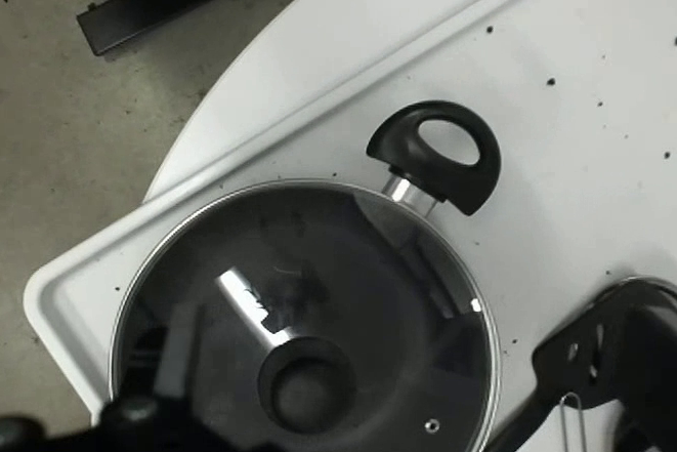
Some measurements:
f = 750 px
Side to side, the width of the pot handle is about 8 centimeters.
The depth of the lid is 52 centimeters.
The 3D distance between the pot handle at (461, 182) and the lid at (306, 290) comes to 13 centimeters.
